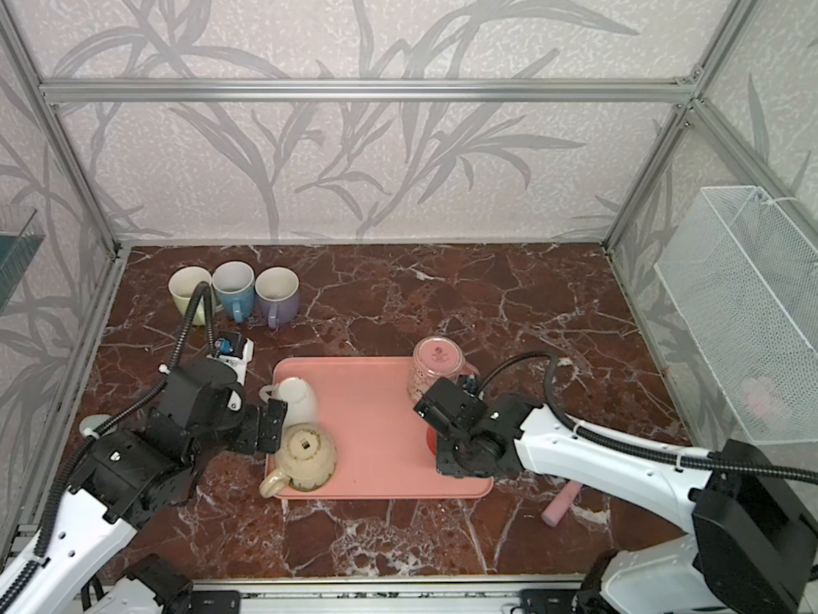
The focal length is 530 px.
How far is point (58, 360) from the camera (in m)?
1.071
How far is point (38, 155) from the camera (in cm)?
100.1
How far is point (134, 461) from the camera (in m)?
0.490
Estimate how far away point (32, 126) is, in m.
0.976
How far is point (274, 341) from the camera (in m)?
1.072
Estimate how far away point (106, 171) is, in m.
1.120
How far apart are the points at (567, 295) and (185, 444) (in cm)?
91.9
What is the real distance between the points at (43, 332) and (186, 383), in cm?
64.9
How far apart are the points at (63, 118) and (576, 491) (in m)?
1.138
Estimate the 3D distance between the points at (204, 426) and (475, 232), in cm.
90.8
